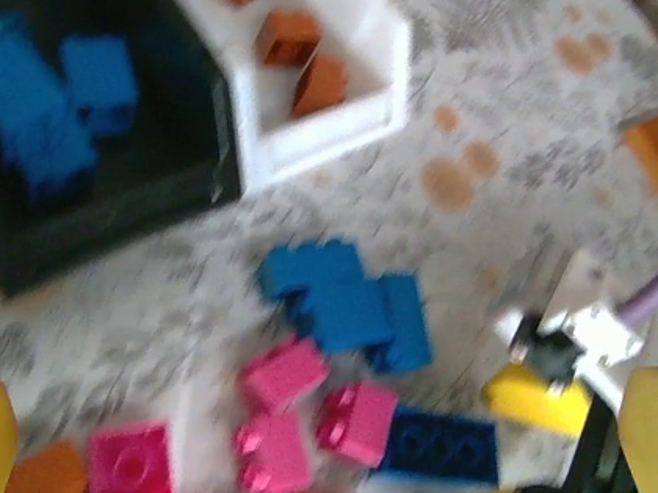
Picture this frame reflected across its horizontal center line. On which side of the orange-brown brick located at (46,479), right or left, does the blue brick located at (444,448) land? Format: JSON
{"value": "right"}
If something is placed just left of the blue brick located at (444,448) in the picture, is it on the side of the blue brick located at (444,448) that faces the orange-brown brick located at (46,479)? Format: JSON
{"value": "yes"}
